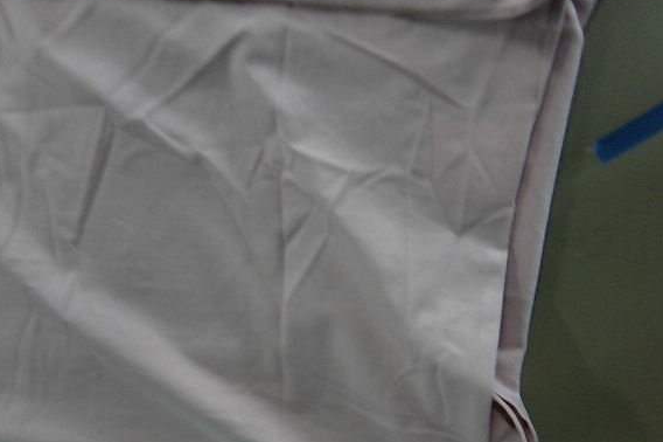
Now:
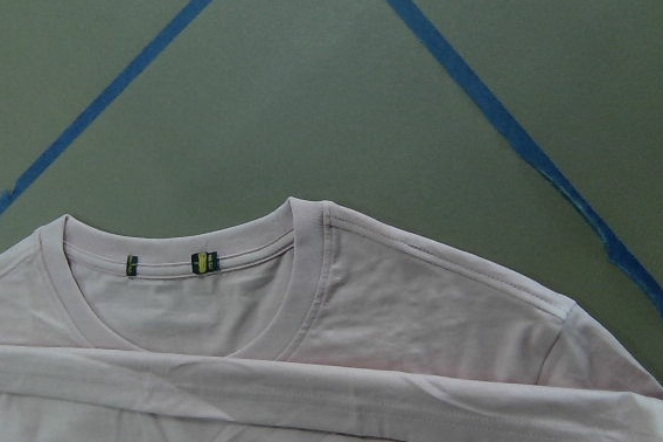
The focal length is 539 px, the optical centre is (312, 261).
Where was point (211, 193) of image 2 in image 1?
out of view
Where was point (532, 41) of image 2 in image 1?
out of view
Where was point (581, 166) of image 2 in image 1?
out of view
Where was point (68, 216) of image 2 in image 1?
out of view
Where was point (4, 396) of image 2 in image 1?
out of view
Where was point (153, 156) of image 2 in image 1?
out of view
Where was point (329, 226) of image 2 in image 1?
out of view
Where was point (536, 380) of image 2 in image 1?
out of view
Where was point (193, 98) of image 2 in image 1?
out of view
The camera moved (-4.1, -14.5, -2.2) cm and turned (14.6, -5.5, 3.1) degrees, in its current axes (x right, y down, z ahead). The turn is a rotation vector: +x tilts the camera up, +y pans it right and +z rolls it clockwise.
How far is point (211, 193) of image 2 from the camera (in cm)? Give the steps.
Same point in image 1: out of view, so can't triangulate
Depth ≈ 31.9 cm
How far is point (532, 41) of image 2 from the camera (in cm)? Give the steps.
Same point in image 1: out of view, so can't triangulate
Depth ≈ 26.9 cm
